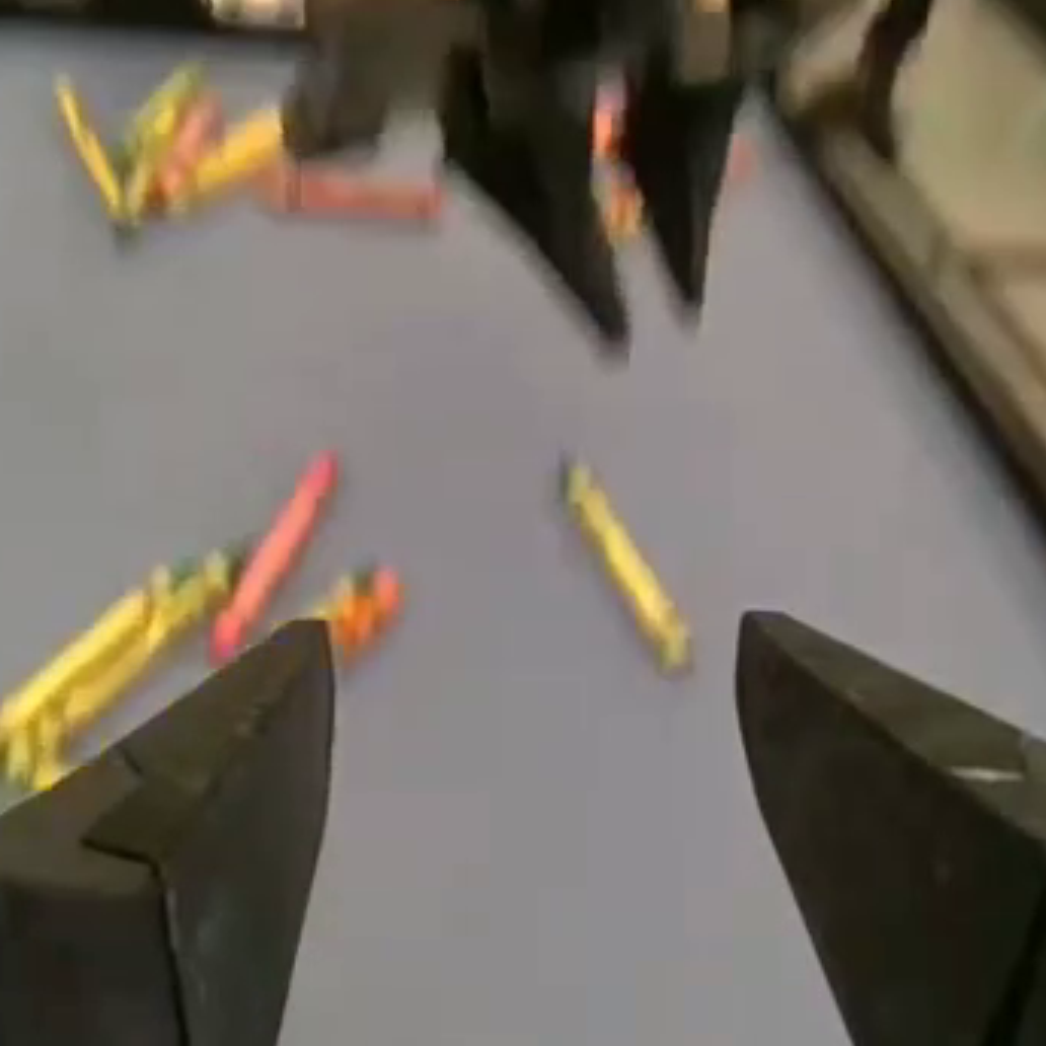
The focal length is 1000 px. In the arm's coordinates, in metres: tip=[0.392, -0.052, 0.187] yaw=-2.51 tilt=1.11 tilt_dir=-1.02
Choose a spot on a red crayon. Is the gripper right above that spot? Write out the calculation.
Red crayon: pixel (281, 545)
Where the gripper would land: below the image
Offset right in the image ≈ -0.036 m
Offset up in the image ≈ 0.157 m
Image right, in the arm's axes = (cos(yaw), sin(yaw)) = (cos(-2.51), sin(-2.51)) = (-0.807, -0.590)
Image up, in the arm's axes = (-sin(yaw), cos(yaw)) = (0.590, -0.807)
Move = offset right × image right + offset up × image up = -0.036 × (-0.807, -0.590) + 0.157 × (0.590, -0.807) = (0.122, -0.105) m
Goal = tip + move = (0.392, -0.052) + (0.122, -0.105) = (0.514, -0.157) m
Length of the move = √(0.122² + (-0.105)²) = 0.161 m
Lined up (within 0.02 m)? 0.161 ≥ 0.02, so no
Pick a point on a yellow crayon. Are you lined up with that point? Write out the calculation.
Yellow crayon: pixel (661, 627)
Where the gripper would land: below the image
Offset right in the image ≈ 0.094 m
Offset up in the image ≈ 0.141 m
Image right, in the arm's axes = (cos(yaw), sin(yaw)) = (cos(-2.51), sin(-2.51)) = (-0.807, -0.590)
Image up, in the arm's axes = (-sin(yaw), cos(yaw)) = (0.590, -0.807)
Move = offset right × image right + offset up × image up = 0.094 × (-0.807, -0.590) + 0.141 × (0.590, -0.807) = (0.007, -0.169) m
Goal = tip + move = (0.392, -0.052) + (0.007, -0.169) = (0.399, -0.221) m
Length of the move = √(0.007² + (-0.169)²) = 0.169 m
Lined up (within 0.02 m)? 0.169 ≥ 0.02, so no
